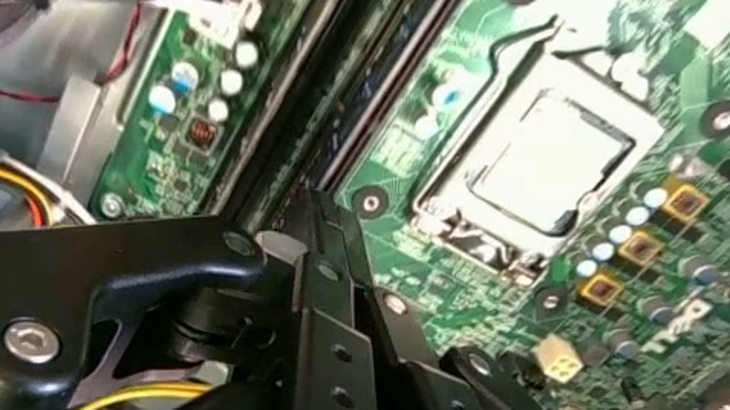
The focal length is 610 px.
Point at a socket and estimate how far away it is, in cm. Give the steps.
Location: (547, 161)
Endpoints: (444, 246), (594, 74)
Size in pixels = √((594 − 444)² + (246 − 74)²) = 228 px
Physical size ≈ 6.6 cm
Distance from the camera = focal length × physical size / size in pixels = 610 × 6.6 / 228 = 17.7 cm
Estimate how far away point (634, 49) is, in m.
0.170
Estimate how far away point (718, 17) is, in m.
0.164
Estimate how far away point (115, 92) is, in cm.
19.2
